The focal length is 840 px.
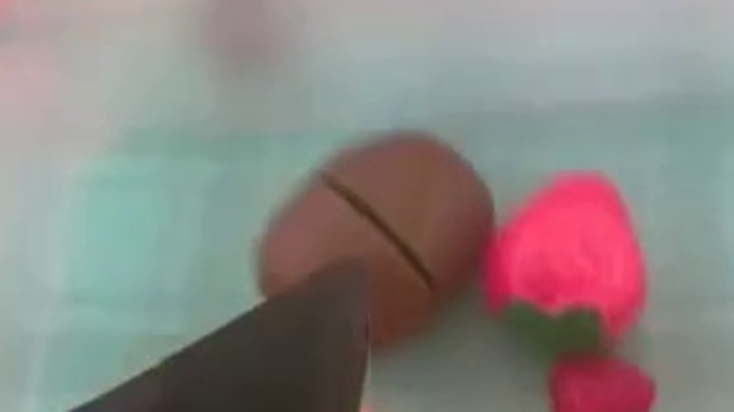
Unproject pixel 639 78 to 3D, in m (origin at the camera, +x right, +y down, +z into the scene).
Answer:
(0.087, -0.041, 0.256)

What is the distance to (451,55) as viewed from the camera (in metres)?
0.261

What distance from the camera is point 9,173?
292 millimetres

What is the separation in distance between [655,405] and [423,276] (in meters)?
0.075

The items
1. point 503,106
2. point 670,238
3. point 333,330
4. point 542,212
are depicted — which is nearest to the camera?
point 333,330

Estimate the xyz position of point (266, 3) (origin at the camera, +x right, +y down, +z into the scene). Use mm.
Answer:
(-28, -59, 250)

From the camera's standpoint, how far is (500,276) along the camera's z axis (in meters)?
0.209

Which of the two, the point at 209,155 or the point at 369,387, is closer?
the point at 369,387

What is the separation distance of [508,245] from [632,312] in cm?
3.5

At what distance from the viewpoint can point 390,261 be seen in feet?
0.688

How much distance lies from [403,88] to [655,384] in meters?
0.125

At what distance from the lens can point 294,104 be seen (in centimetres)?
28.4

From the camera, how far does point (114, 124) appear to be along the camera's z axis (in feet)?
0.969

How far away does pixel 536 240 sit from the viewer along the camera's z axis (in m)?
0.202

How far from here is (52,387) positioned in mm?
265

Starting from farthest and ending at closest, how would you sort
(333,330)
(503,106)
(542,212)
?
1. (503,106)
2. (542,212)
3. (333,330)

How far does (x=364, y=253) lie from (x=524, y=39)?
8.8 cm

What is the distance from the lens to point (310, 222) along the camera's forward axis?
0.215 m

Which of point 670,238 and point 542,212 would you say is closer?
point 542,212

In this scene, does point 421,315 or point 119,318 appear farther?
point 119,318

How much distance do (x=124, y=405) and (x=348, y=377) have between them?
1.55 inches

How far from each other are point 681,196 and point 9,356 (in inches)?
8.17

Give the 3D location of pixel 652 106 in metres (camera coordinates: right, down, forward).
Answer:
(0.091, -0.032, 0.256)
